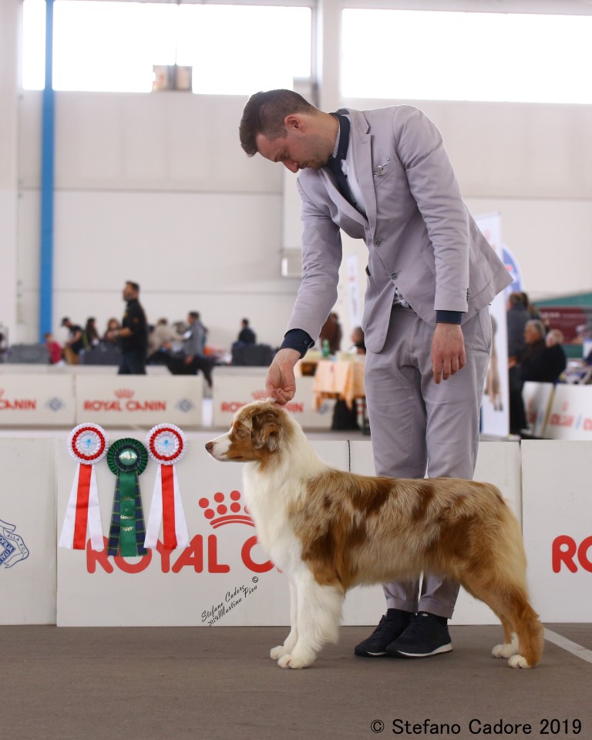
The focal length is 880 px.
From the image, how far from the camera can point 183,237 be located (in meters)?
22.0

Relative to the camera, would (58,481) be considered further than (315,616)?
Yes

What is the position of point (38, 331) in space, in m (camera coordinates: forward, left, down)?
(21.59, 6.34, -0.94)

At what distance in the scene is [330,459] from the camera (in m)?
3.54

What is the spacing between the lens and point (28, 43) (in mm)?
20891

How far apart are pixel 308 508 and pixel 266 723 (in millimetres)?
713

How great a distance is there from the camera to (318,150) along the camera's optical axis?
2824 millimetres

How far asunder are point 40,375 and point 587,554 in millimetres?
9469

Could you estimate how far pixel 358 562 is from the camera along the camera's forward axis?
110 inches

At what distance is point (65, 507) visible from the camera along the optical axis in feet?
11.3

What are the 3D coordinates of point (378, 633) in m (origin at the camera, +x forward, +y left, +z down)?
(2.99, -0.28, 0.90)

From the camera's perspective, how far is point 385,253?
9.50ft

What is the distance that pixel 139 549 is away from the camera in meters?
3.42

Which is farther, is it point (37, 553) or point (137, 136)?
point (137, 136)

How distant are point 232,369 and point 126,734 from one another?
14513 millimetres

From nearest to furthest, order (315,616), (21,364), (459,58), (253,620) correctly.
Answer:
1. (315,616)
2. (253,620)
3. (21,364)
4. (459,58)

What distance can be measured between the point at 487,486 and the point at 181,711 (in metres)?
1.17

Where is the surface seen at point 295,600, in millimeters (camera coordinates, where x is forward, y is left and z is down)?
(2850, 1, 752)

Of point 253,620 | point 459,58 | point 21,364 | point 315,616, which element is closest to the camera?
point 315,616

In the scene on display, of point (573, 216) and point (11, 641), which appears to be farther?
point (573, 216)

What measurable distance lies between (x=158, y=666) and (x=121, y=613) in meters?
0.65

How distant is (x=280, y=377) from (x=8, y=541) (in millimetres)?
1374

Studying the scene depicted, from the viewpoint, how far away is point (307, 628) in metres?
2.73
